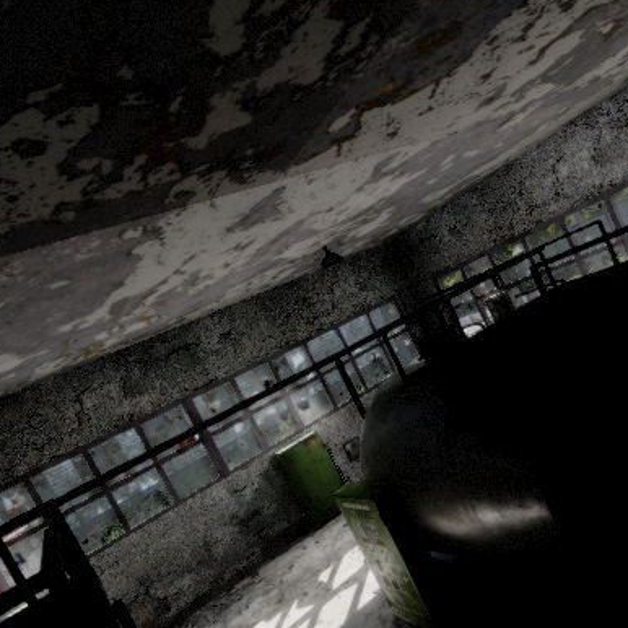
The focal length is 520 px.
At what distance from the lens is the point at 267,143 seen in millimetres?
5393

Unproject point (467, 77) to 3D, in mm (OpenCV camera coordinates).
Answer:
(1794, -2686, 6125)

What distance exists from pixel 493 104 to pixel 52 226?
20.0ft

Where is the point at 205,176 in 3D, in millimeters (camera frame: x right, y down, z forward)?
(-1039, -1338, 5488)

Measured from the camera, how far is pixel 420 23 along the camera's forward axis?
4420 millimetres

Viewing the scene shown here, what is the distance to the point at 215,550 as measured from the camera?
44.8 ft

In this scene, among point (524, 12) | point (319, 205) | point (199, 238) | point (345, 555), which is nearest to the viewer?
point (524, 12)

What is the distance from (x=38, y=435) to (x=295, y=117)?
10974mm

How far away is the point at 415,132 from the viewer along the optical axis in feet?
24.0

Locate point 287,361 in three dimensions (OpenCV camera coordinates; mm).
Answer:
(-1957, 3959, 41839)

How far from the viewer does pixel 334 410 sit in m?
16.2

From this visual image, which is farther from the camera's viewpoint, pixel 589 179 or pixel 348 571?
pixel 589 179

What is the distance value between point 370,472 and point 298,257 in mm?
6065

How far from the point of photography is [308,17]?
367cm

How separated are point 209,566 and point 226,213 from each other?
409 inches

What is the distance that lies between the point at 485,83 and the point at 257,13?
421 centimetres

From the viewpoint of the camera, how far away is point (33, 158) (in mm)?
3850

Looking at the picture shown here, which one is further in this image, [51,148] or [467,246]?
[467,246]

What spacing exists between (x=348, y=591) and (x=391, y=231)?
34.4 ft

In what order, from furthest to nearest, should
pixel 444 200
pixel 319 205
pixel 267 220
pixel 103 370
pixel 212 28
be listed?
1. pixel 444 200
2. pixel 103 370
3. pixel 319 205
4. pixel 267 220
5. pixel 212 28

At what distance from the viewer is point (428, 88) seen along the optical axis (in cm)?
592

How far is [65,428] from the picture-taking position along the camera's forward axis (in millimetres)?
13037
